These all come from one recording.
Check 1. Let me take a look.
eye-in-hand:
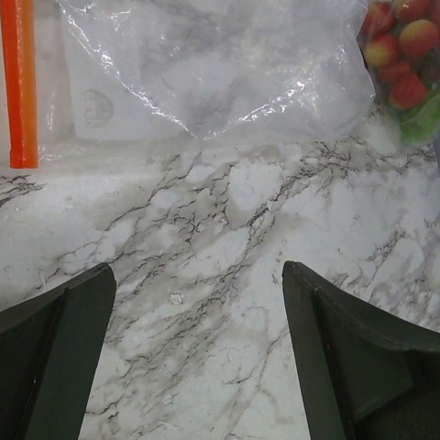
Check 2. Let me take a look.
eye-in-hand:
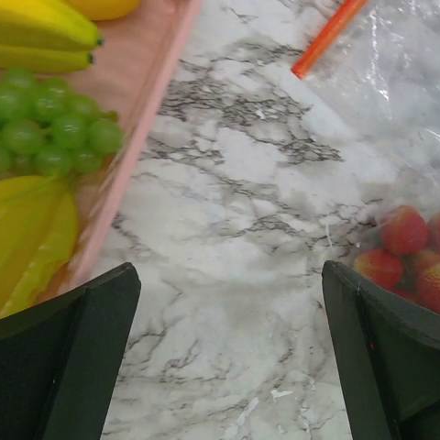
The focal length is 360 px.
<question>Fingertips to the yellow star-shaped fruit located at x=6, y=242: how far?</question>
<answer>I'd put it at 103mm.</answer>
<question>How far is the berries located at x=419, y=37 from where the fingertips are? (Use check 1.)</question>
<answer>It's 414mm.</answer>
